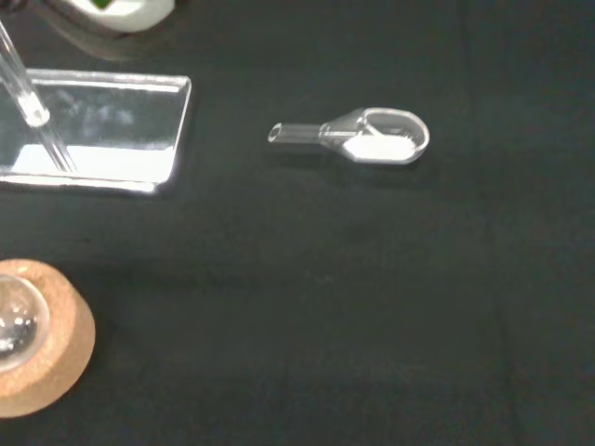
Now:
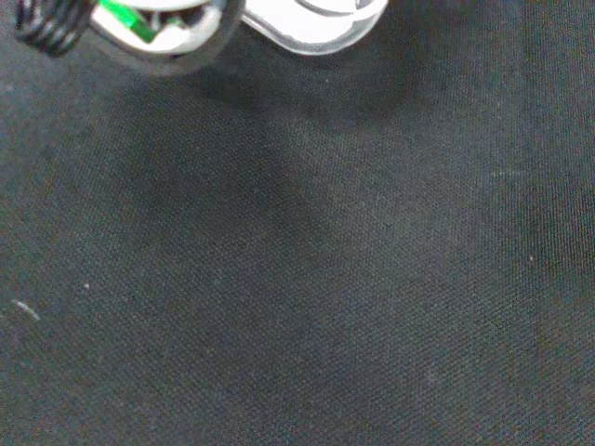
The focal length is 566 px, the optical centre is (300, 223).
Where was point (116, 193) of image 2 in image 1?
[345, 243]
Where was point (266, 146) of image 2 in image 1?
[391, 221]
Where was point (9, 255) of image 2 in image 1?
[319, 266]
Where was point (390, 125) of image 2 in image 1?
[434, 207]
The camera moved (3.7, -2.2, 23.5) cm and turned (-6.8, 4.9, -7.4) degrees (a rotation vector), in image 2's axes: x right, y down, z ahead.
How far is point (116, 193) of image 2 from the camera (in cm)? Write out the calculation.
In image 1: (345, 243)
Lens distortion: small
Without the rotation = (345, 243) rotated by (6.8, -4.9, 7.4) degrees = (298, 178)
Parallax in x = 298 - 116 = 182 px
Pixels from centre = 298 - 300 = -2 px
Depth = (focal length * move right - pixels from centre * move ahead) / parallax = (566 * 3.7 - (-2) * 23.5) / 182 = (2094.2 - (-47)) / 182 = 2141.2 / 182 = 11.8 cm
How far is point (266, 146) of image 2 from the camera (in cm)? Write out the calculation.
In image 1: (391, 221)
Lens distortion: small
Without the rotation = (391, 221) rotated by (6.8, -4.9, 7.4) degrees = (346, 163)
Parallax in x = 346 - 266 = 80 px
Pixels from centre = 346 - 300 = 46 px
Depth = (focal length * move right - pixels from centre * move ahead) / parallax = (566 * 3.7 - 46 * 23.5) / 80 = (2094.2 - 1081) / 80 = 1013.2 / 80 = 12.7 cm
